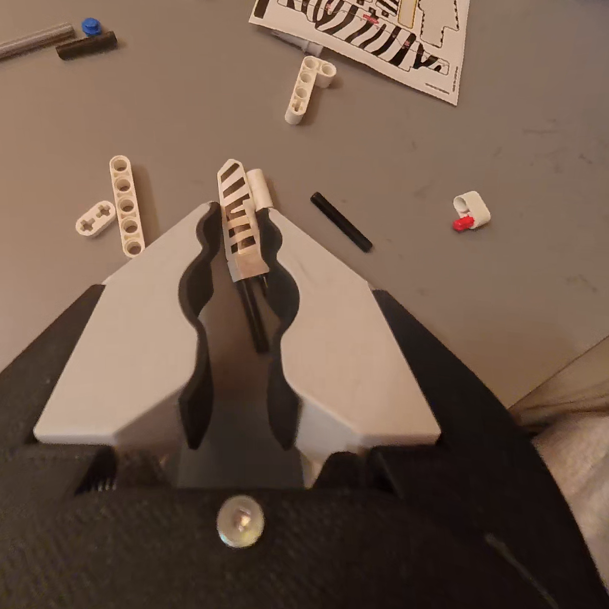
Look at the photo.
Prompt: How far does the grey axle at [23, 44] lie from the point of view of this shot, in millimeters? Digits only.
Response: 128

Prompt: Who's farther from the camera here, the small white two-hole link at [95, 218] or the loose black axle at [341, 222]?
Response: loose black axle

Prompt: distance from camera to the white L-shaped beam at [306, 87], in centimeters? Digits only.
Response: 16.0

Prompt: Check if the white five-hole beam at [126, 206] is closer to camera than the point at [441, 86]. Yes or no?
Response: yes

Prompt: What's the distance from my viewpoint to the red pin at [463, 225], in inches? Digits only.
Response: 6.9

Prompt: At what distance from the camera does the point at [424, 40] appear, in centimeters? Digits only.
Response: 19.0

